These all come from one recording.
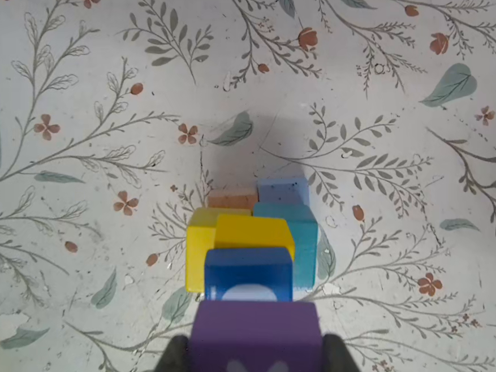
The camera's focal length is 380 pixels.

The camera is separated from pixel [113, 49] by 22cm.
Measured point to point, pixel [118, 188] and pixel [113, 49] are 8cm apart.
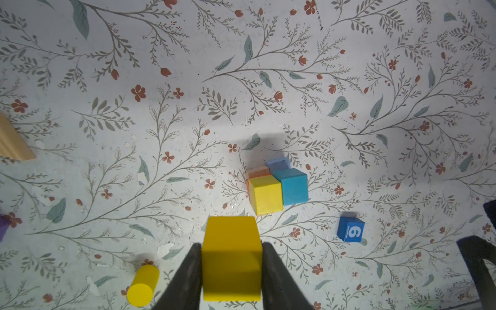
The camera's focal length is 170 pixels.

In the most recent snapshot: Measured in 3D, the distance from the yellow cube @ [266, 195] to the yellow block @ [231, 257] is 10cm.
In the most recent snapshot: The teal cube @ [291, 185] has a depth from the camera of 19cm.
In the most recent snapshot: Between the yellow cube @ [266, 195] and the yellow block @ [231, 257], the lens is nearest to the yellow block.
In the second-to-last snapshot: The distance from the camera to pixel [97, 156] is 23cm.
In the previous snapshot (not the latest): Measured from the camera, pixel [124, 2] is 21cm away.
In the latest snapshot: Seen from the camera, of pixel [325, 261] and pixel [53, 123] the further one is pixel [325, 261].
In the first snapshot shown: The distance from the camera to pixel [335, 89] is 22cm.
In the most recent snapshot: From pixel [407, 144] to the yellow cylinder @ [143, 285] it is 41cm.
